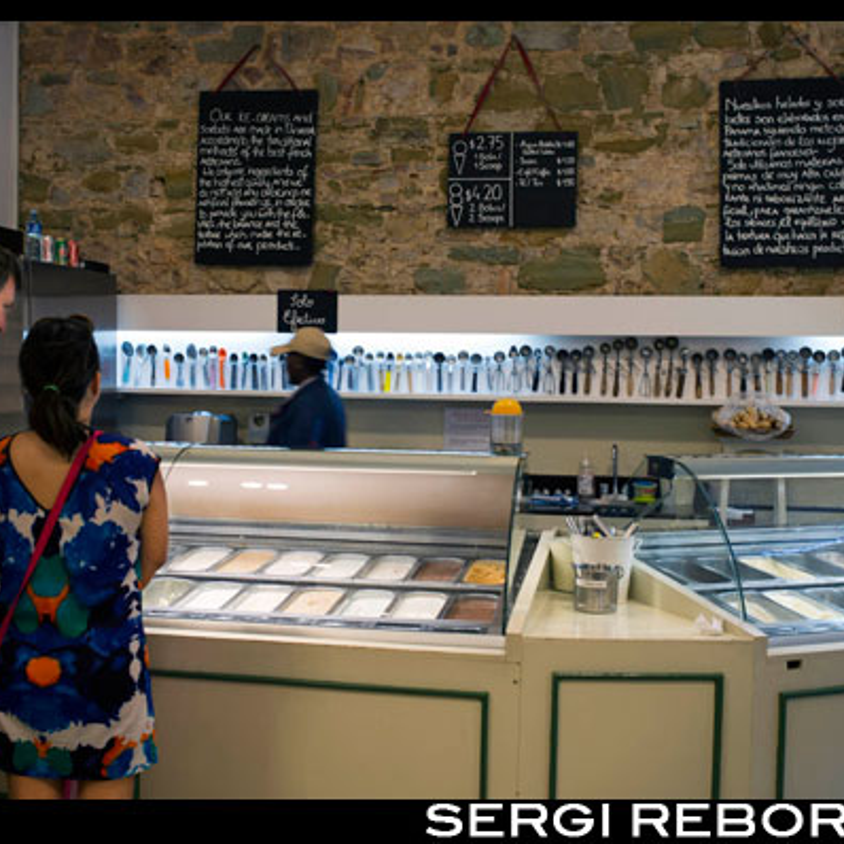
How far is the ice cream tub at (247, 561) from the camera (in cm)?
282.0
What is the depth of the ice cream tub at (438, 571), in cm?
277.6
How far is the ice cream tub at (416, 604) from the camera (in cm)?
252.9
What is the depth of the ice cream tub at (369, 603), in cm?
256.8
